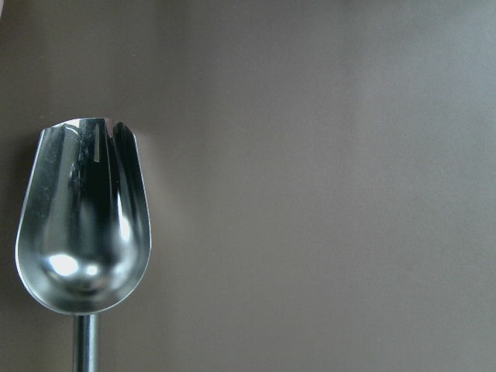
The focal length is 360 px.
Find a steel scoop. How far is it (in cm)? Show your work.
Pixel: (81, 233)
Edge pixels: (18, 231), (149, 256)
Size in the image = √((149 - 18)² + (256 - 231)²) = 133 px
Physical size ≈ 9.4 cm
Distance = focal length × physical size / size in the image = 360 × 9.4 / 133 = 25.4 cm
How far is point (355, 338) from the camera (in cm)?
32.2
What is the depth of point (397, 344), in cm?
32.5
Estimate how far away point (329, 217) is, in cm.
30.7
